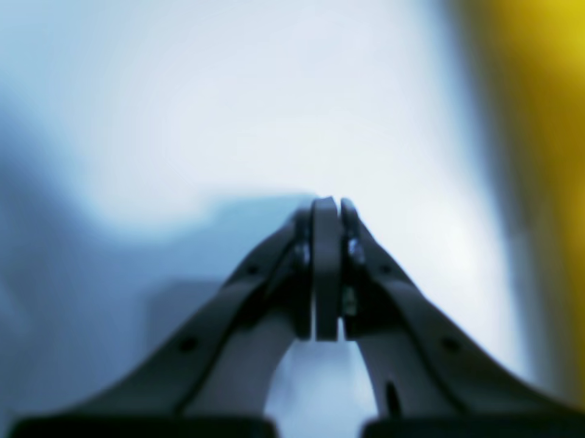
pixel x=235, y=330 z distance from camera: 6.8 cm
pixel x=392, y=193 distance from lens: 12.0 cm
measured depth of pixel x=287, y=149: 12.3 cm
pixel x=287, y=149 distance from pixel x=426, y=33: 6.8 cm
pixel x=50, y=373 depth value: 13.2 cm
pixel x=426, y=33 depth from viewpoint: 12.0 cm
distance between pixel x=55, y=34 and pixel x=235, y=330: 13.7 cm
